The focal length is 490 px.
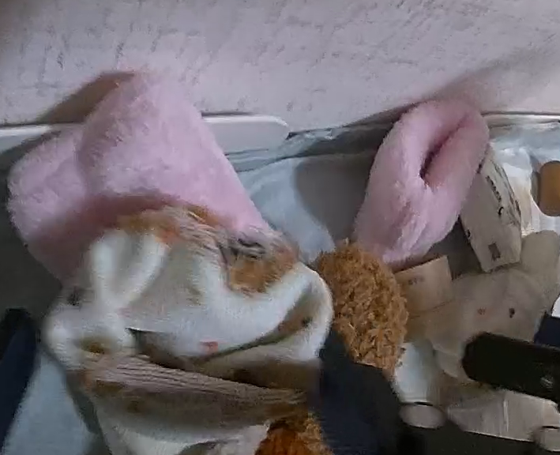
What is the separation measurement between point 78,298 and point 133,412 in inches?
1.02

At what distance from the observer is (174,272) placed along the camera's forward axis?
8.7cm

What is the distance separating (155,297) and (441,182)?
0.13m

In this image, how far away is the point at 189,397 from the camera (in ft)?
0.30

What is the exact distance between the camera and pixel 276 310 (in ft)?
0.32

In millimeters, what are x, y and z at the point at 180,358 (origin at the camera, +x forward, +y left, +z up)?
(94, 19, -26)

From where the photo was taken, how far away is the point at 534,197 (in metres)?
0.29

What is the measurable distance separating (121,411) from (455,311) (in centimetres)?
15.9

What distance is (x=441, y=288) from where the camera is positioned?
0.20 metres

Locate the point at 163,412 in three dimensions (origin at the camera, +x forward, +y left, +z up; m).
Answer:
(0.091, 0.022, -0.037)

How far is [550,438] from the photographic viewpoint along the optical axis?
0.249 ft

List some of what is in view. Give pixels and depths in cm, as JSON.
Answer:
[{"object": "pink-cuffed white sock", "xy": [167, 281], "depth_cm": 8.7}]

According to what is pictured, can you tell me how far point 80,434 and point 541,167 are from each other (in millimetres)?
306

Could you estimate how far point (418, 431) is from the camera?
0.08 meters

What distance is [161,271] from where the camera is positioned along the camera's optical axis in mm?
87

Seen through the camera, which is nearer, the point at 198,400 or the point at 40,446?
the point at 198,400
